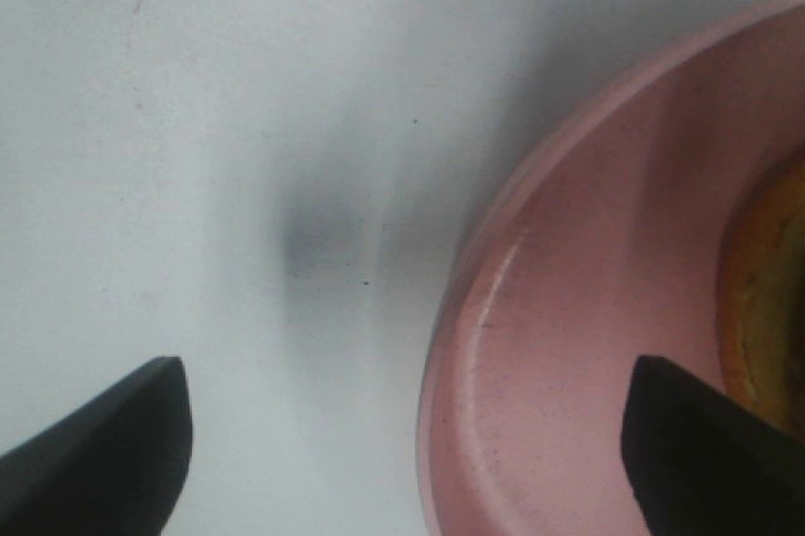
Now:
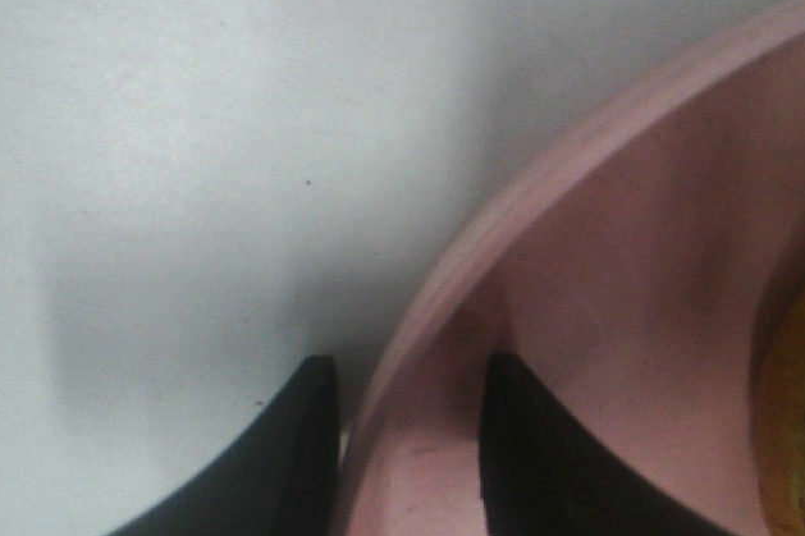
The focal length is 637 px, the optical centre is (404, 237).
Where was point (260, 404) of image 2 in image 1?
[366, 283]
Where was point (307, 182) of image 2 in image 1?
[414, 120]
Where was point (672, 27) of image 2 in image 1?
[672, 24]
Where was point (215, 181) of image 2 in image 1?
[352, 116]
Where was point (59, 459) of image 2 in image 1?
[222, 314]
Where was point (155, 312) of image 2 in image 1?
[301, 208]
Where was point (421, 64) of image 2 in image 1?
[498, 41]
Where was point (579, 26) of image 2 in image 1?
[607, 20]
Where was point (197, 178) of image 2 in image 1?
[341, 113]
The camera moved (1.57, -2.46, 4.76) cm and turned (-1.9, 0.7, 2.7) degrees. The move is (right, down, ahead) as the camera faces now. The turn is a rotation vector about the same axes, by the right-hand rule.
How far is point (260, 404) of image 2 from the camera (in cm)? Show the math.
In image 1: (366, 283)
Lens distortion: small
Without the rotation = (366, 283) rotated by (1.9, -0.7, -2.7) degrees = (360, 264)
Parallax in y = 264 - 404 = -140 px
Pixels from centre = 264 - 237 = 27 px
Depth = (focal length * move down - pixels from centre * move ahead) / parallax = (637 * (-2.46) - 27 * 4.76) / (-140) = (-1567.02 - 128.52) / (-140) = -1695.54 / (-140) = 12.1 cm
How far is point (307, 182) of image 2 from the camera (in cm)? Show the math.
In image 1: (414, 120)
Lens distortion: small
Without the rotation = (414, 120) rotated by (1.9, -0.7, -2.7) degrees = (400, 98)
Parallax in x = 400 - 307 = 93 px
Pixels from centre = 400 - 404 = -4 px
Depth = (focal length * move right - pixels from centre * move ahead) / parallax = (637 * 1.57 - (-4) * 4.76) / 93 = (1000.09 - (-19.04)) / 93 = 1019.13 / 93 = 11.0 cm
